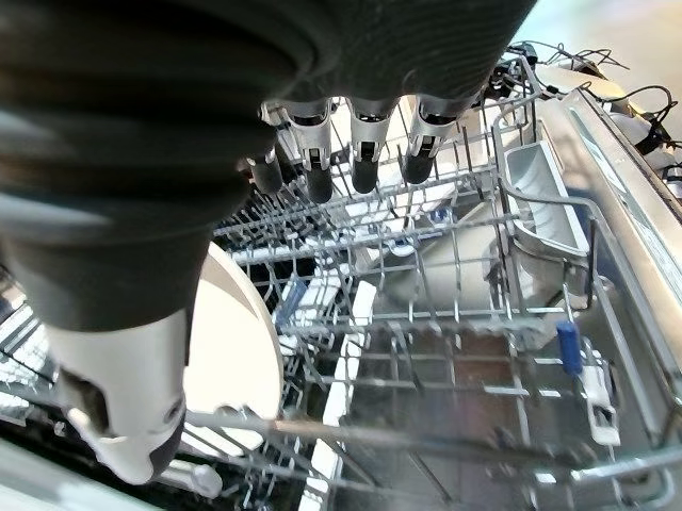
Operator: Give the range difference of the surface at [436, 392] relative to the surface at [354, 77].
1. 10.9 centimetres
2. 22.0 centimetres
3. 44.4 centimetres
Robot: 2.
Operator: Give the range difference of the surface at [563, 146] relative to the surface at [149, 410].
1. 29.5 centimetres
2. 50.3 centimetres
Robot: 1.
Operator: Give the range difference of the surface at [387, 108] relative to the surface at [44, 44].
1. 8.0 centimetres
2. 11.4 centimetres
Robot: 1.
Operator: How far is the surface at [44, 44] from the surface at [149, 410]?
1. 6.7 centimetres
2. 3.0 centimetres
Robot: 1.
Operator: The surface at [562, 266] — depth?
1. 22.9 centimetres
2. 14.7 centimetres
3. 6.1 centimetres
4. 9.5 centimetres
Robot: 1.
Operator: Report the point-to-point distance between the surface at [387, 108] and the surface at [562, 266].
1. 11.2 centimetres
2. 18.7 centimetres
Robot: 2.
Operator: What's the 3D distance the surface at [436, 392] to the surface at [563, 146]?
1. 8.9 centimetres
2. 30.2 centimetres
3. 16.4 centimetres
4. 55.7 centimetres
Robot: 2.
